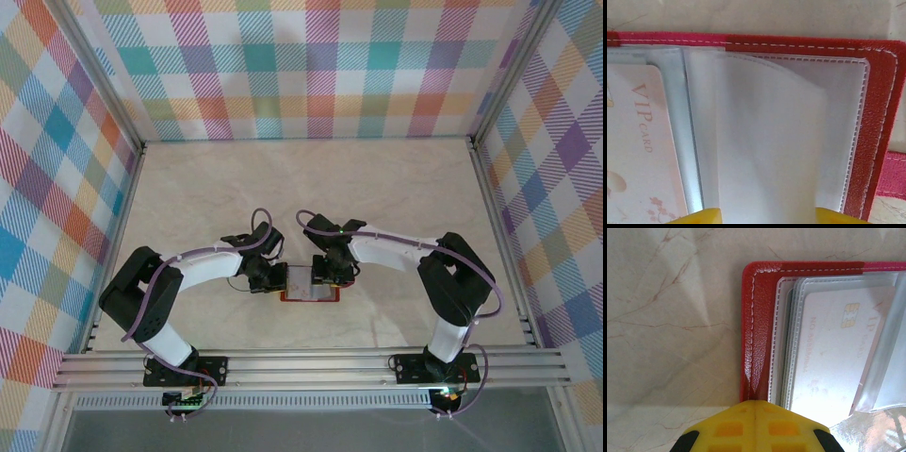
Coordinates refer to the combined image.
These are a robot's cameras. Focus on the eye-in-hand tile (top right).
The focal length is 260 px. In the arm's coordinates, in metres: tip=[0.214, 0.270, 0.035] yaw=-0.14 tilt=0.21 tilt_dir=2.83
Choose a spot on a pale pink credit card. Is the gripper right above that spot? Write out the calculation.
Pale pink credit card: pixel (617, 143)
Going straight down, the gripper lands at: (770, 198)
Offset right in the picture ≈ -0.067 m
Offset up in the picture ≈ 0.019 m
Picture right, in the arm's axes = (cos(yaw), sin(yaw)) = (cos(-0.14), sin(-0.14)) = (0.990, -0.140)
Picture up, in the arm's axes = (-sin(yaw), cos(yaw)) = (0.140, 0.990)
Move = offset right × picture right + offset up × picture up = -0.067 × (0.990, -0.140) + 0.019 × (0.140, 0.990) = (-0.064, 0.028) m
Goal = tip + move = (0.214, 0.270) + (-0.064, 0.028) = (0.150, 0.298) m
Distance to move = √((-0.064)² + 0.028²) = 0.070 m
Lined up (within 0.02 m)? 0.070 ≥ 0.02, so no
